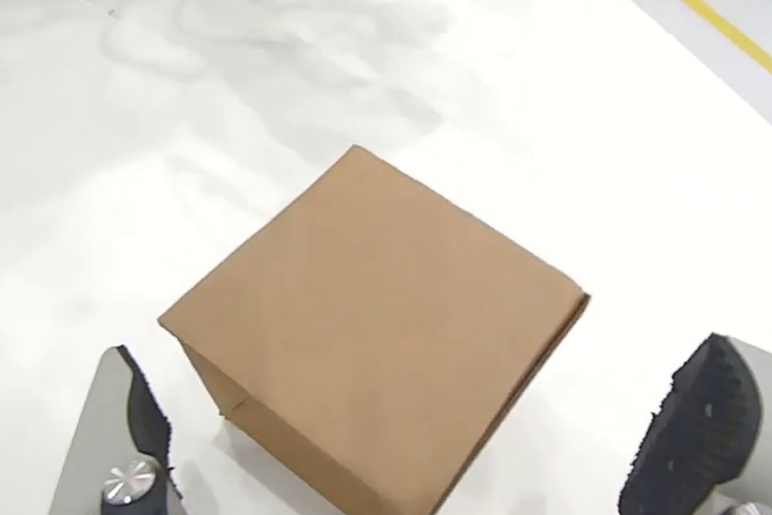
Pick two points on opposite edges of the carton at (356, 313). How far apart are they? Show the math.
Physical span ≈ 8.3 cm
Opposite edges: (259, 231), (494, 430)
Span in the image = √((494 − 259)² + (430 − 231)²) = 308 px
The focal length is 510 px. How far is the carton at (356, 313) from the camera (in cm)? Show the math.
Distance from the camera = focal length × physical span ÷ span in the image = 510 × 8.3 ÷ 308 = 13.7 cm
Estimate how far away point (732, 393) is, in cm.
7.8
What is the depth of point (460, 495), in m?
0.19
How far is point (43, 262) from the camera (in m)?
0.22
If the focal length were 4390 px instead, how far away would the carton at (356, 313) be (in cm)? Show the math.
Distance from the camera = focal length × physical span ÷ span in the image = 4390 × 8.3 ÷ 308 = 118.3 cm
